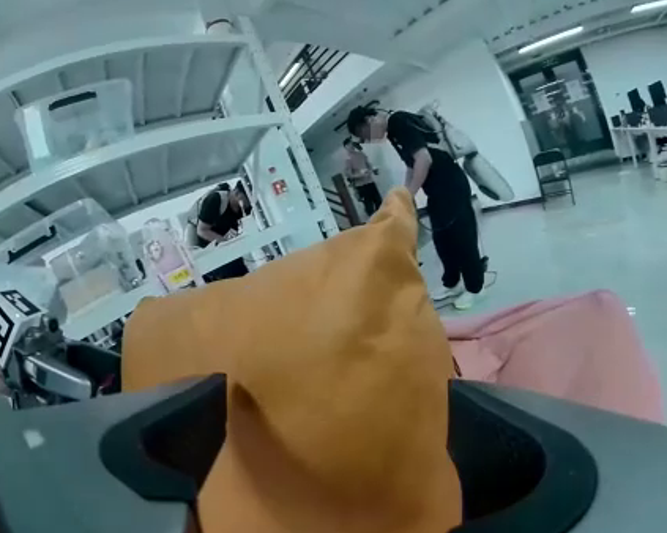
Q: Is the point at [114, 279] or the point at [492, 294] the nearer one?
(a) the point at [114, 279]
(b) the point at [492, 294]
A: (a)
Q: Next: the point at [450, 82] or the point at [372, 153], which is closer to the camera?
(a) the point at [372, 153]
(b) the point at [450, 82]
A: (b)
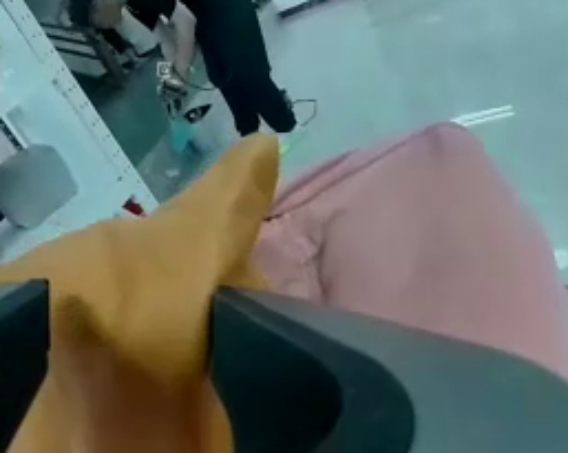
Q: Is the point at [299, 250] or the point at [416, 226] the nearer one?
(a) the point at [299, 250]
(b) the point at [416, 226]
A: (b)
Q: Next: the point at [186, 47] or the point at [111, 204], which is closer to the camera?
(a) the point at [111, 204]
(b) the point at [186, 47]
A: (a)
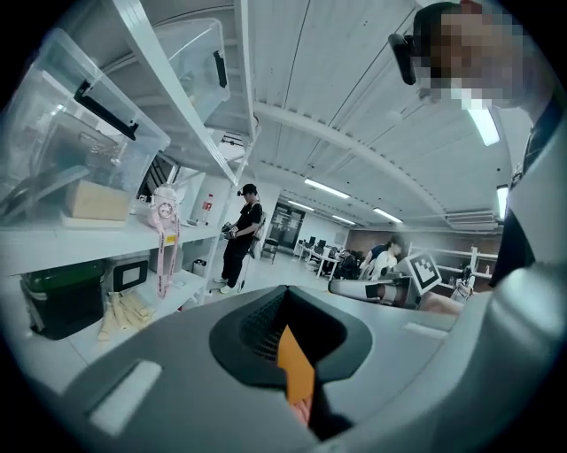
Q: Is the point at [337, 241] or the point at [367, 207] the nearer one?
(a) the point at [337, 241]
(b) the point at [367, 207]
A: (b)
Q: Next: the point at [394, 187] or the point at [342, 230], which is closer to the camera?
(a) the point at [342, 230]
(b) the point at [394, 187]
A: (b)
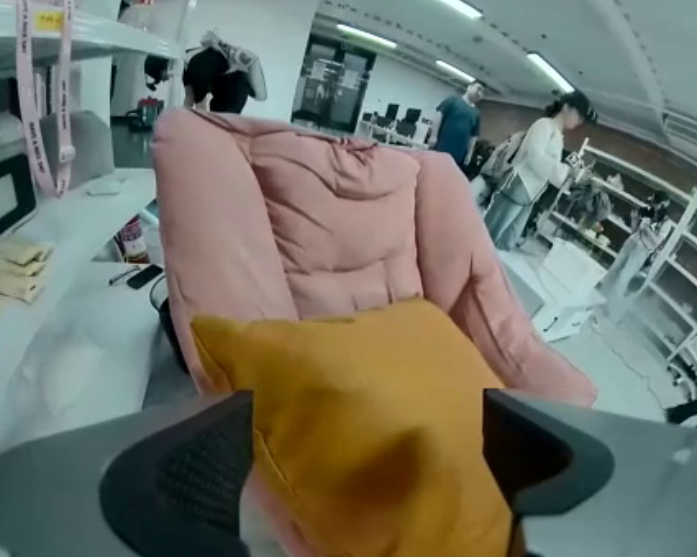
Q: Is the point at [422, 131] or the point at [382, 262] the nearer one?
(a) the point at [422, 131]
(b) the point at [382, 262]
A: (b)
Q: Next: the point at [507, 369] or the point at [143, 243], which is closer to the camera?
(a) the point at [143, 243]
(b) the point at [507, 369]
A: (b)
